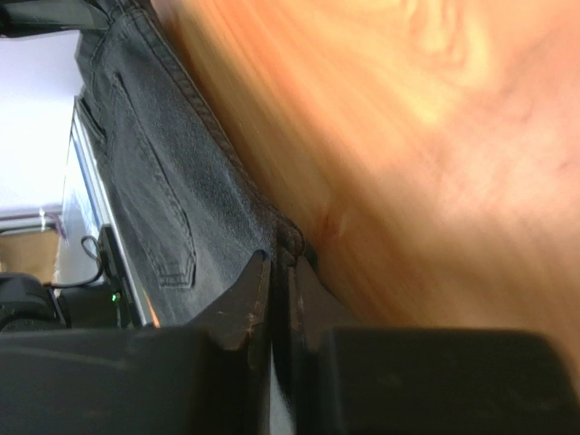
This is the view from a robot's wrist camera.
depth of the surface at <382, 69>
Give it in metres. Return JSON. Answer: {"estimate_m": 0.160}
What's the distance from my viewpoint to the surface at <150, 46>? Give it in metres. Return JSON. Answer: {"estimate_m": 0.251}
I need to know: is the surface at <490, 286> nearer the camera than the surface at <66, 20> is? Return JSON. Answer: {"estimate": true}
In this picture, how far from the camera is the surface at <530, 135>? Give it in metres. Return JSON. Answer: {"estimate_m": 0.120}
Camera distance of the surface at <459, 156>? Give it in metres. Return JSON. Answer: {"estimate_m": 0.139}
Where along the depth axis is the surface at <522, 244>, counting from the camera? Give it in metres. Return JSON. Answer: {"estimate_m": 0.126}
